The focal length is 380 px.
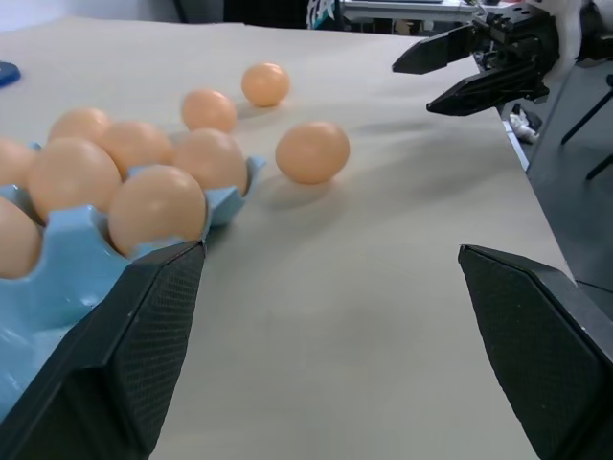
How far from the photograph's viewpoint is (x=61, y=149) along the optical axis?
178 millimetres

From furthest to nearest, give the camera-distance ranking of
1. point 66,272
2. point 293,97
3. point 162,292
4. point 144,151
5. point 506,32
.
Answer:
point 293,97 > point 506,32 > point 144,151 > point 66,272 > point 162,292

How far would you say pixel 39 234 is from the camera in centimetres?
16.3

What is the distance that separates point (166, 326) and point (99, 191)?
132mm

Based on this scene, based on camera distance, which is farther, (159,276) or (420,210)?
(420,210)

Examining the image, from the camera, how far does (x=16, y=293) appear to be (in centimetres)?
14.3

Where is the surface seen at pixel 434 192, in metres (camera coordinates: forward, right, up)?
(0.264, 0.090, 0.028)

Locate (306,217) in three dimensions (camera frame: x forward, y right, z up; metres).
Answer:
(0.238, 0.001, 0.009)

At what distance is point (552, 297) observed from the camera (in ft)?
0.223

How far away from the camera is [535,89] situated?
0.916 ft

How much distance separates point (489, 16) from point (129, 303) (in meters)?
0.347

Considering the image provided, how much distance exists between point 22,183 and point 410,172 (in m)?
0.241

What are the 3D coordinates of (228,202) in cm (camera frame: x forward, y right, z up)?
(19.8, -4.0, 1.5)

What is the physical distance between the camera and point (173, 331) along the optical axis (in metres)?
0.079

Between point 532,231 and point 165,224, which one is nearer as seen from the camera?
point 165,224

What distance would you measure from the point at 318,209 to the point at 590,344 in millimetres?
193

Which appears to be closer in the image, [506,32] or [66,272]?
[66,272]

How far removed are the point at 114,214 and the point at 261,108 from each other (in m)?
0.258

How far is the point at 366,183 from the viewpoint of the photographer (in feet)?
0.890

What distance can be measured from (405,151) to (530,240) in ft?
0.399

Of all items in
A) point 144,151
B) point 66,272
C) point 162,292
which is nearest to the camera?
point 162,292

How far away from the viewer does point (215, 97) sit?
0.297 meters

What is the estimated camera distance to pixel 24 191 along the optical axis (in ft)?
0.587
